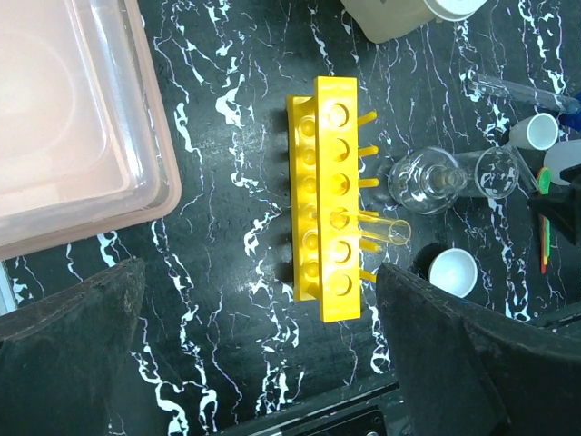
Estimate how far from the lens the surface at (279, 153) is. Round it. Its depth is about 45 cm.
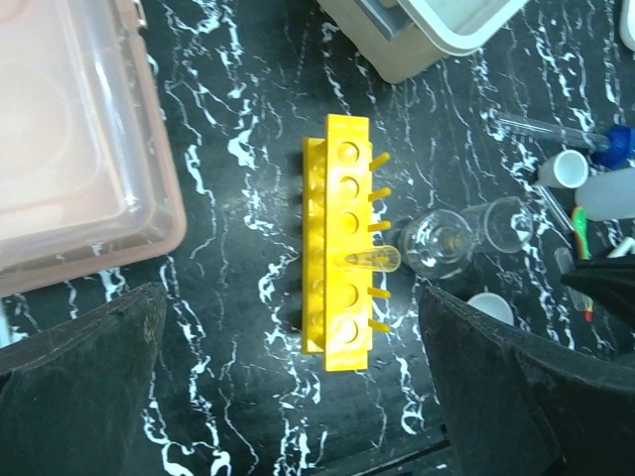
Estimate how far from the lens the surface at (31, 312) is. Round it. Its depth is about 40 cm.
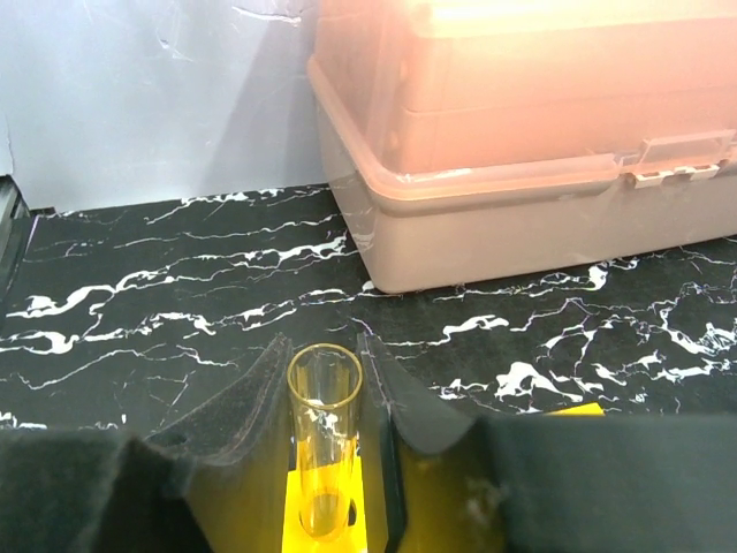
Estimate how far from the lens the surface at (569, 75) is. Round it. Its depth is about 30 cm.
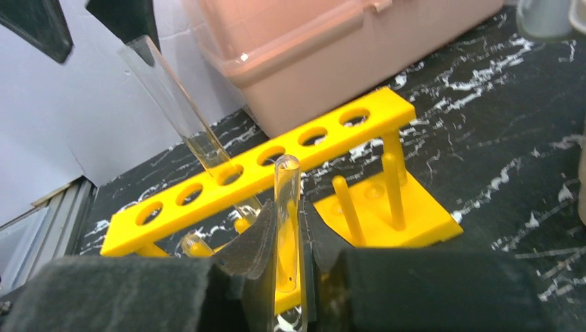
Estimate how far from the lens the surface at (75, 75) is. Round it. Its depth is about 46 cm.
